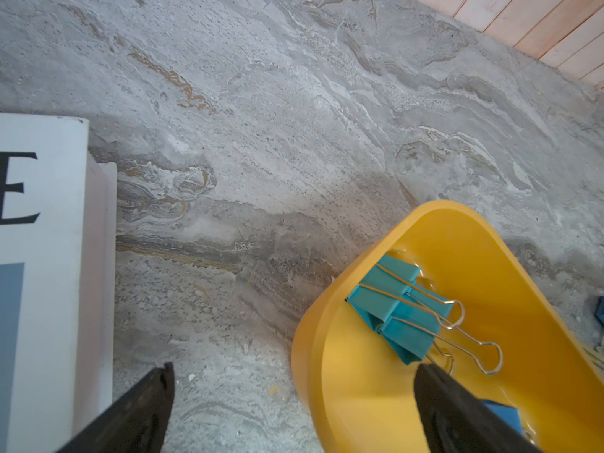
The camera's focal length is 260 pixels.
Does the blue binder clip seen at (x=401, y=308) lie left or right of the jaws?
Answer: Right, judging by the image.
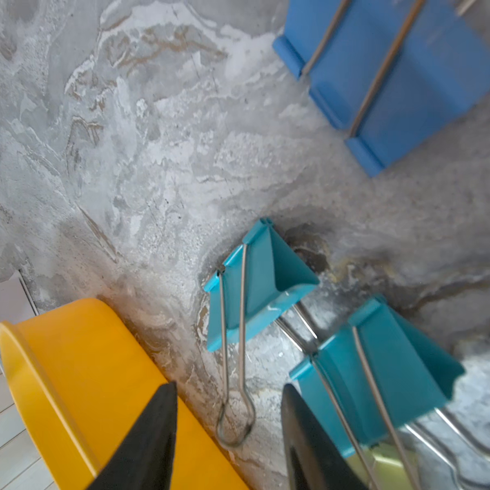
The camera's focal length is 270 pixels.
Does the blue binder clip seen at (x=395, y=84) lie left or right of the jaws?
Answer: Right, judging by the image.
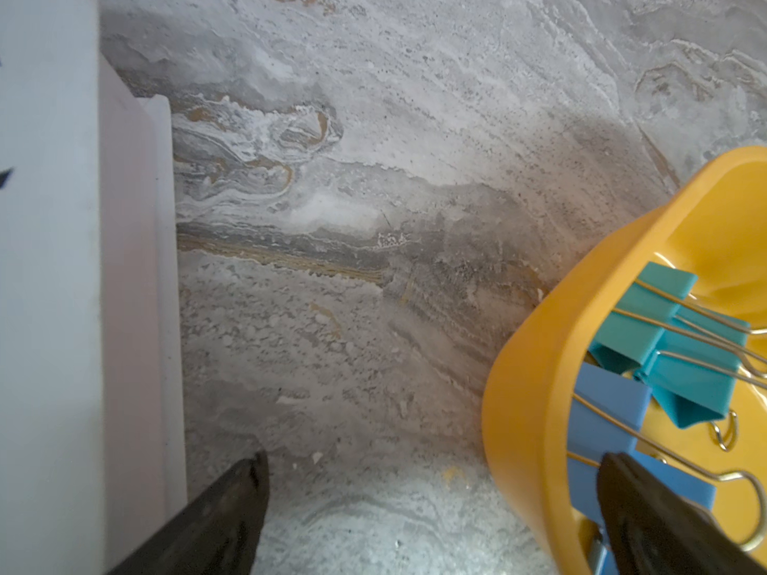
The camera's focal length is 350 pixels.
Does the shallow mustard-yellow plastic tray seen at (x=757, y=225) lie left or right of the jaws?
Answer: Right, judging by the image.
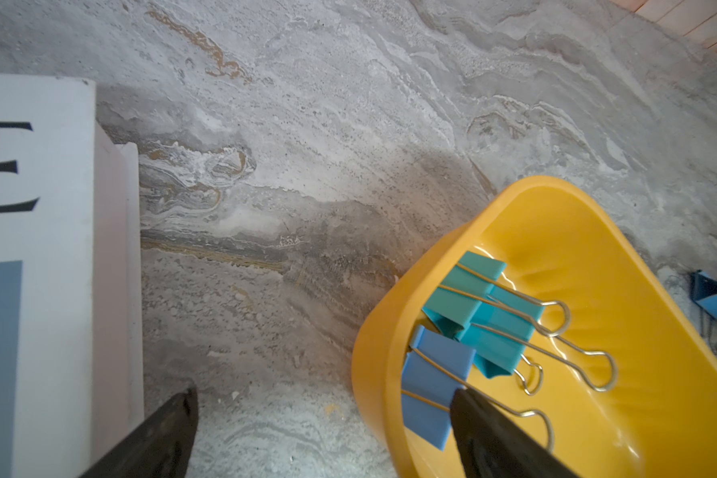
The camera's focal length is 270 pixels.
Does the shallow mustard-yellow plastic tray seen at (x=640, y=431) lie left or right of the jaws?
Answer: Right, judging by the image.
